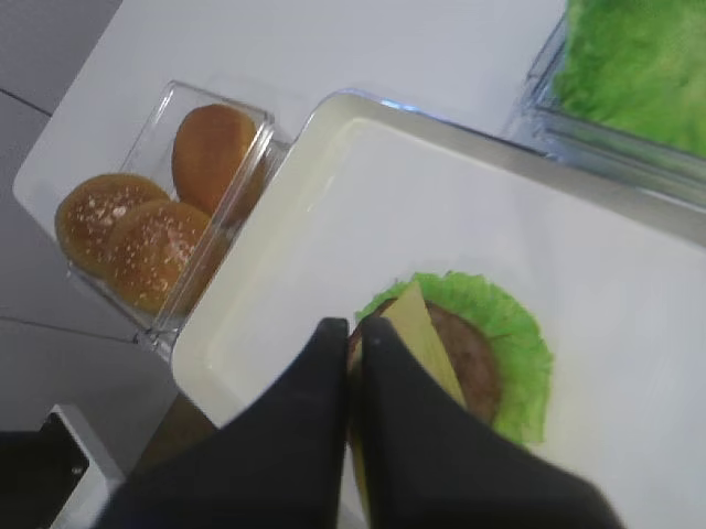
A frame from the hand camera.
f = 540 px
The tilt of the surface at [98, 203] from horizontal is 29°.
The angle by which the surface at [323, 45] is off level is 0°.
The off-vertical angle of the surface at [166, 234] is 55°.
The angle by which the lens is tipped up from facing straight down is 35°.
